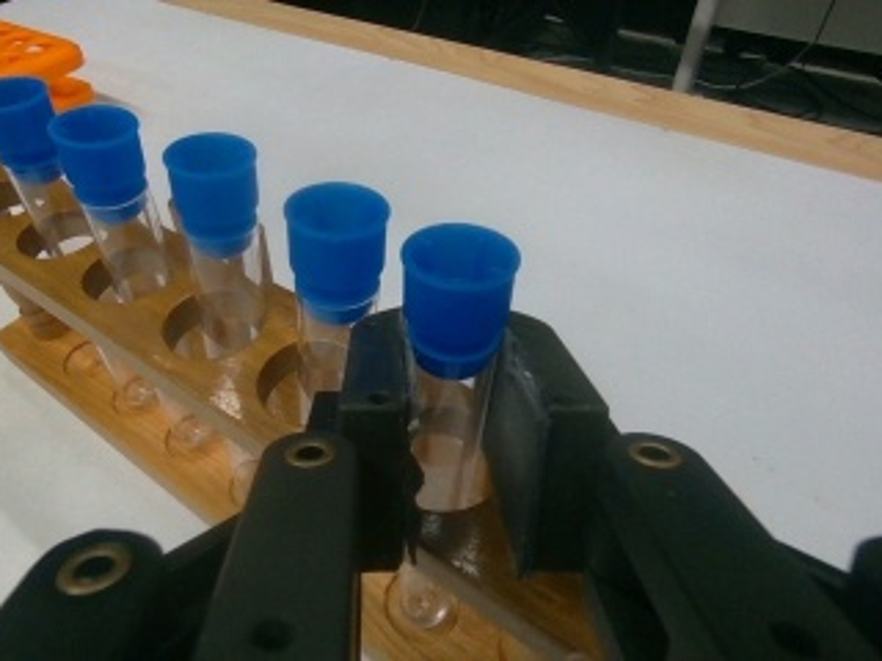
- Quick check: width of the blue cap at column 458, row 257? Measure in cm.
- 1.3 centimeters
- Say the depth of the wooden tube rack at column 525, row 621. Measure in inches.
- 3.2 inches
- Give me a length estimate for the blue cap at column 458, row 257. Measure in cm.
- 2.1 centimeters
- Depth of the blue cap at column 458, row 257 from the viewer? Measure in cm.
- 8.1 centimeters
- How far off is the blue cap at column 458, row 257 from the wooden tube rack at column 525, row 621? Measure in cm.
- 5.1 centimeters
